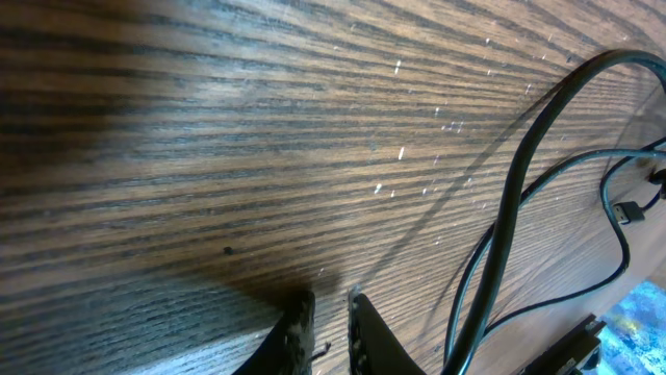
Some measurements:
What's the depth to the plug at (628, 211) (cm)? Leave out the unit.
26.0
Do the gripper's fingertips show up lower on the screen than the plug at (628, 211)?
yes
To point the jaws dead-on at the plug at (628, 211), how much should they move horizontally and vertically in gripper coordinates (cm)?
right by 22.9, down by 5.9
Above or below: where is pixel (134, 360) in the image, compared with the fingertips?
below
